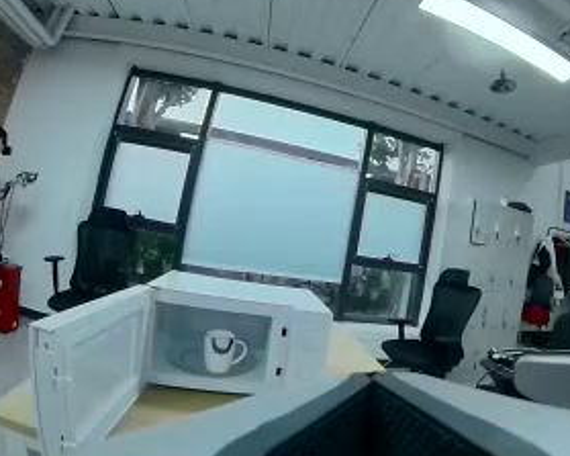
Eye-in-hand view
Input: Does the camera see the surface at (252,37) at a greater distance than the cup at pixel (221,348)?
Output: yes
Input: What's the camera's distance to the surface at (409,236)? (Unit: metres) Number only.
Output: 3.2
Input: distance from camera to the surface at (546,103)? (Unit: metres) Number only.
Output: 2.2
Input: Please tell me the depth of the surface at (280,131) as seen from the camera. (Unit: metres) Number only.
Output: 3.1
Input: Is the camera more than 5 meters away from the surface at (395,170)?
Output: no
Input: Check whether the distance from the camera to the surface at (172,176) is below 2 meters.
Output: no
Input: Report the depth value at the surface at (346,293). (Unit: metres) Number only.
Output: 3.1
